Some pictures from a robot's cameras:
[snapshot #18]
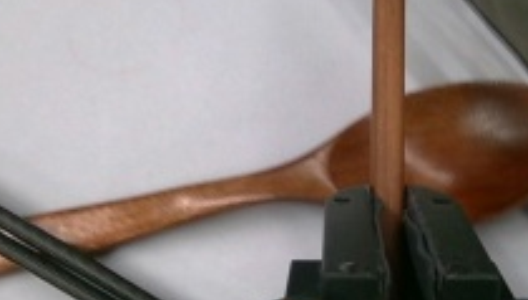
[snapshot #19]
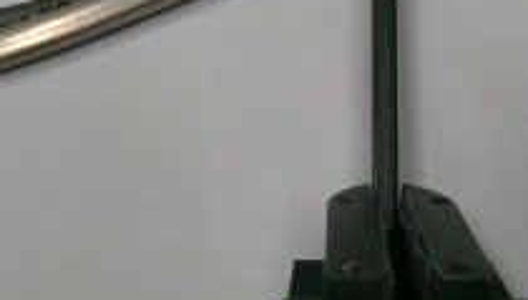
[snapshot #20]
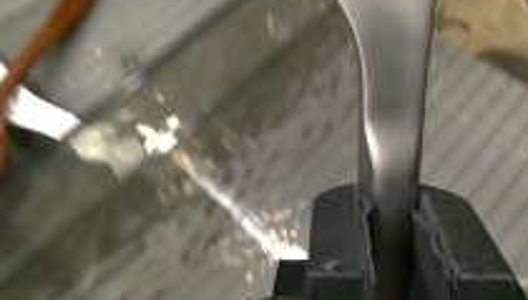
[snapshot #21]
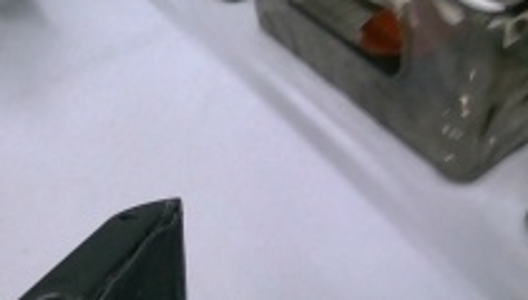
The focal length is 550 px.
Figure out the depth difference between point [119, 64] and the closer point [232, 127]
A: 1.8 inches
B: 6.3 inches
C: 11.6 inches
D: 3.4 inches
A
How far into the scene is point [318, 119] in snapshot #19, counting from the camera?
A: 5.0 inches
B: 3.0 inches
A
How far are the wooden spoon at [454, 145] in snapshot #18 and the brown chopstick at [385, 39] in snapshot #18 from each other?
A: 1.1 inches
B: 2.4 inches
B
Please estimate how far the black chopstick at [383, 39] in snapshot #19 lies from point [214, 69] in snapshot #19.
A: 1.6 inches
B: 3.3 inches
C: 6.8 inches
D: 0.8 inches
A
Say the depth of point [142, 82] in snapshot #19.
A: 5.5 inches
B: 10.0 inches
A
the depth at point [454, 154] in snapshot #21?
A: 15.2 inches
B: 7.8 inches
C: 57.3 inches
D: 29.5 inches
B
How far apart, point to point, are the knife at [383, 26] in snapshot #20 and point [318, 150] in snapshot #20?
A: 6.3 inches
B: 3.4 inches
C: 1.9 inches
A
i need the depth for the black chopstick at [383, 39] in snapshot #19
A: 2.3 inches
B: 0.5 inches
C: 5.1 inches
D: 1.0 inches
C
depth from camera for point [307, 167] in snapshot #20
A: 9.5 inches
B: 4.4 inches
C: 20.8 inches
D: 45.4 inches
A
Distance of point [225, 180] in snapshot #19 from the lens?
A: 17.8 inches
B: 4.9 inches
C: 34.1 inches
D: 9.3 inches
B
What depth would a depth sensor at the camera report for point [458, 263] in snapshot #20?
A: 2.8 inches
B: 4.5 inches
A
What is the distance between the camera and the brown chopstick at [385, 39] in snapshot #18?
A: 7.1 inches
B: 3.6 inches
B
